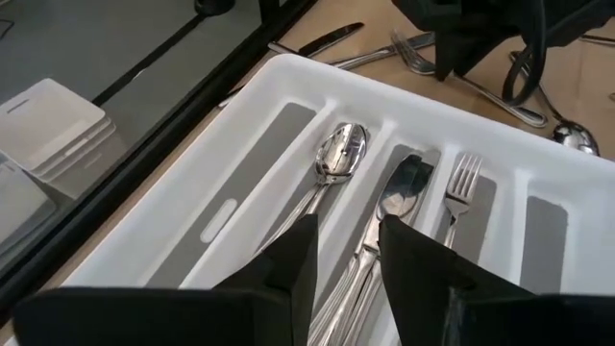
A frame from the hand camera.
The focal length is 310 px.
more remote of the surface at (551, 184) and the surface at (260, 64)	The surface at (260, 64)
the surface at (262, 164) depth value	28.8 cm
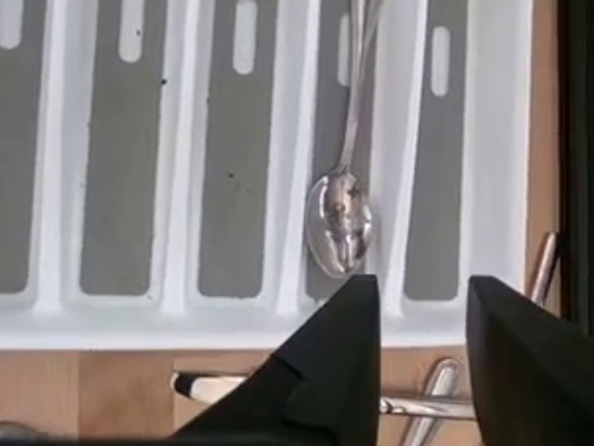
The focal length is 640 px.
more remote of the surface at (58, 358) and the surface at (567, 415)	The surface at (58, 358)
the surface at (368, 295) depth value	9.6 cm
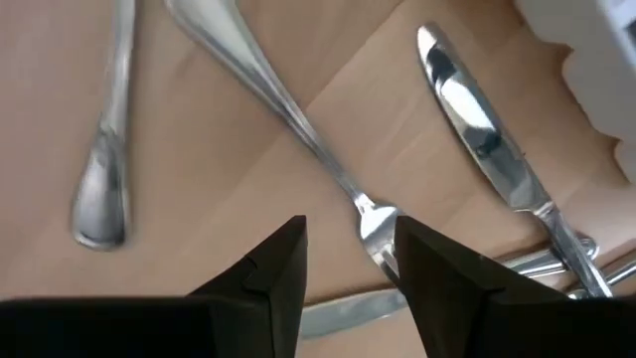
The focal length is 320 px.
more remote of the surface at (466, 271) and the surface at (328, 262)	The surface at (328, 262)
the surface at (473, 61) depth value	14.7 cm
